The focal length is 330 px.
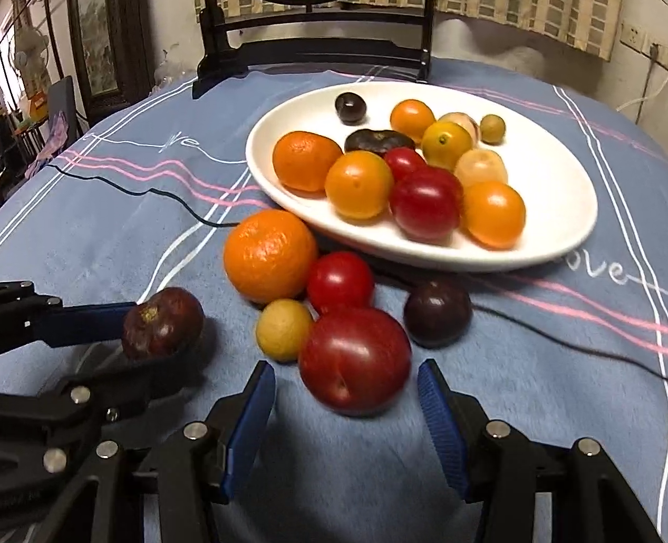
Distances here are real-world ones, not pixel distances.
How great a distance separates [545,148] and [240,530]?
32.5 cm

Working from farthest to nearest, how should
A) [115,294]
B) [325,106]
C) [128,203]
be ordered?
1. [325,106]
2. [128,203]
3. [115,294]

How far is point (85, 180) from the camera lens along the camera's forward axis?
0.27 metres

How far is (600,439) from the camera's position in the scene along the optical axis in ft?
0.30

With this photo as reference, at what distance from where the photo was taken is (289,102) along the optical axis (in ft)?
0.83

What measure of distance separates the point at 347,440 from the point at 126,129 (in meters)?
0.46

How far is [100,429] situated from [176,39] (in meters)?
1.65

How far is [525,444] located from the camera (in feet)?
0.20

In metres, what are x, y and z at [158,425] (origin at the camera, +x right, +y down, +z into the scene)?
(-0.078, 0.067, 0.117)

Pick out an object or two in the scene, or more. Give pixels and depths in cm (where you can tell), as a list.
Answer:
- red tomato (341,281): 13.5 cm
- yellow fruit (282,330): 12.8 cm
- white oval plate (563,194): 18.7 cm
- thin black cable (592,350)
- large red plum (354,359): 10.1 cm
- dark plum (436,312): 12.6 cm

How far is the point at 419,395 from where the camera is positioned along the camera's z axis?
115 mm

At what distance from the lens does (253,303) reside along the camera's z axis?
159mm

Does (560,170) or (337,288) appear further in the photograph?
(560,170)

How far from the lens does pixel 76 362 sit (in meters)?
0.13

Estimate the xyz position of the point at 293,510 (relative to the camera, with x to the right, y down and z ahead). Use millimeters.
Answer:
(-16, 87, 94)

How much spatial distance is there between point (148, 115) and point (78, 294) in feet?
1.09

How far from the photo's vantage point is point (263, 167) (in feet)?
0.62

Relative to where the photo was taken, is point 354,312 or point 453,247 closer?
point 354,312
